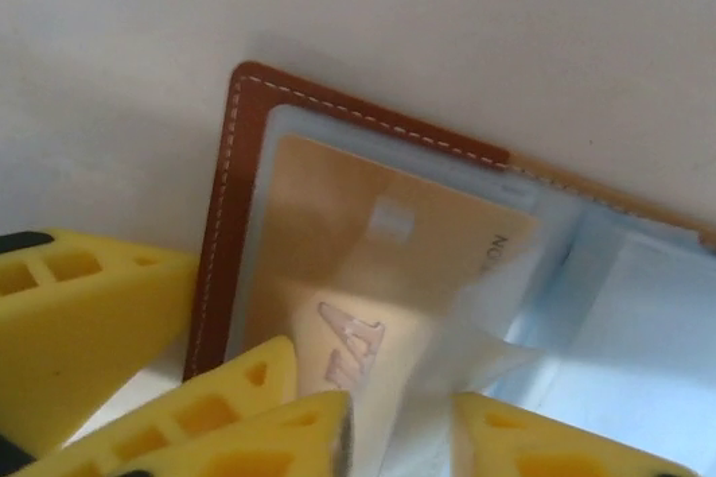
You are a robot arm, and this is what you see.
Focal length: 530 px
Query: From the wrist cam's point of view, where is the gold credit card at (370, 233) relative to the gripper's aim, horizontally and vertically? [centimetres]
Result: For a straight-on approach to the gold credit card at (370, 233), shift the end effector 0.6 cm left and 2.2 cm up.
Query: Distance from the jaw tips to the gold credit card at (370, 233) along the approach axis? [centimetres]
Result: The gripper's remaining advance to be level with the gold credit card at (370, 233) is 2.8 cm.
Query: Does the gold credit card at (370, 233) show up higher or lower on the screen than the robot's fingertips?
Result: The gold credit card at (370, 233) is higher in the picture.
